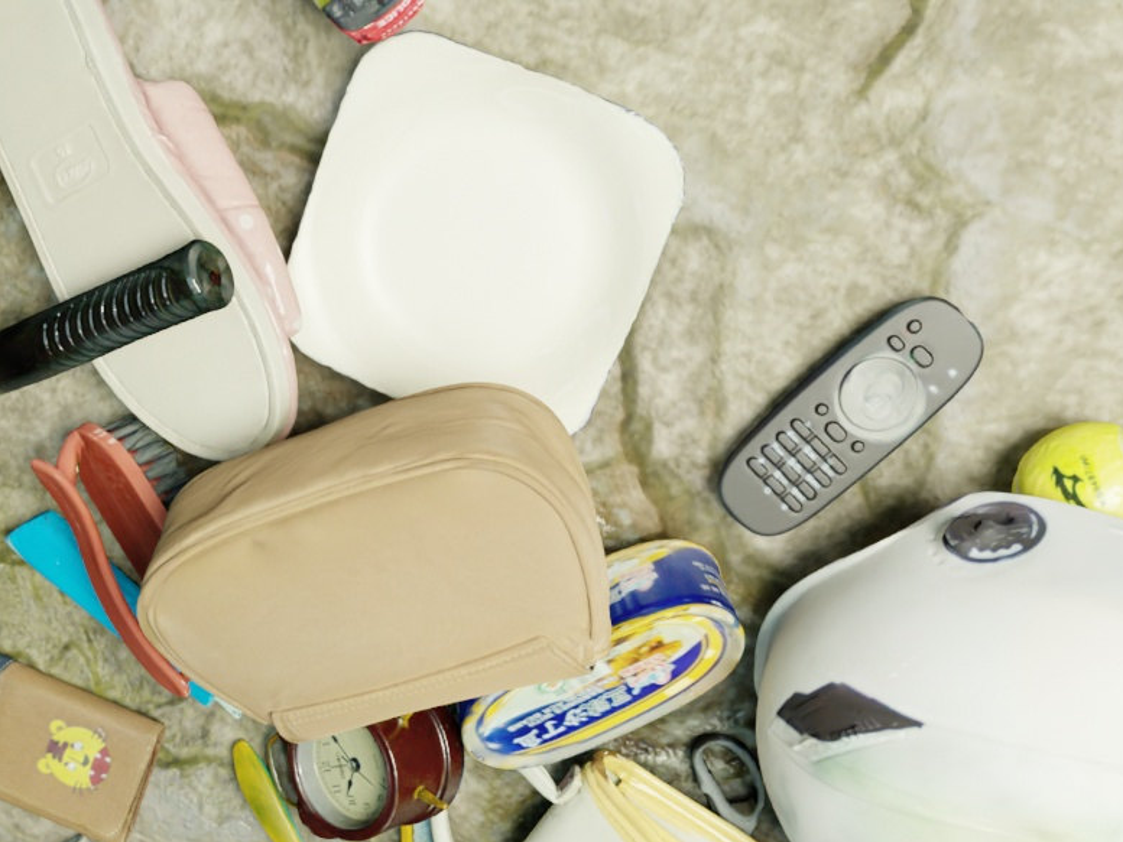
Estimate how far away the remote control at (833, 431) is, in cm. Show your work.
Edges: (728, 512), (962, 312)
Real span across the view ~ 14.3 cm
Apparent span = sqrt((962 - 728)**2 + (512 - 312)**2) = 308 px
Focal length ~ 1330 px
Distance = focal length * real span / apparent span = 1330 * 14.3 / 308 = 61.8 cm
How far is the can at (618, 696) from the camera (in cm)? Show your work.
Edges: (460, 729), (727, 596)
Real span across the view ~ 14.6 cm
Apparent span = sqrt((727 - 460)**2 + (729 - 596)**2) = 298 px
Distance = focal length * real span / apparent span = 1330 * 14.6 / 298 = 65.2 cm
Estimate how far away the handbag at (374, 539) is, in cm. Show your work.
Edges: (138, 623), (595, 512)
Real span across the view ~ 21.1 cm
Apparent span = sqrt((595 - 138)**2 + (623 - 512)**2) = 470 px
Distance = focal length * real span / apparent span = 1330 * 21.1 / 470 = 59.7 cm
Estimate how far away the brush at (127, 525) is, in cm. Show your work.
Edges: (60, 447), (188, 697)
Real span across the view ~ 14.4 cm
Apparent span = sqrt((188 - 60)**2 + (697 - 447)**2) = 281 px
Distance = focal length * real span / apparent span = 1330 * 14.4 / 281 = 68.2 cm
